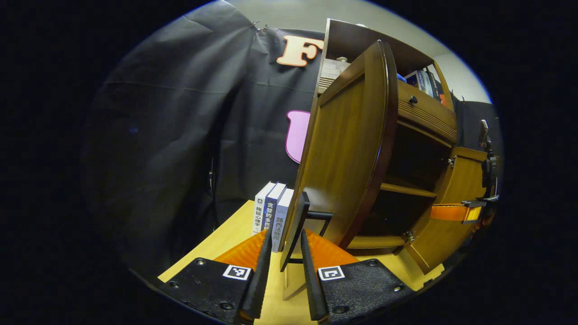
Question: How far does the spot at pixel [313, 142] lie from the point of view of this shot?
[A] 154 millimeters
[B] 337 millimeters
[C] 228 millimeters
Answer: B

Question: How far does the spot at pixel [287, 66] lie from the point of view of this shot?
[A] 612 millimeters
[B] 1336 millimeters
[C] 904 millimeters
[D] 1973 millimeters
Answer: A

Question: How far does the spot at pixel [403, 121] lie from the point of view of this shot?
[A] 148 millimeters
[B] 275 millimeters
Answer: B

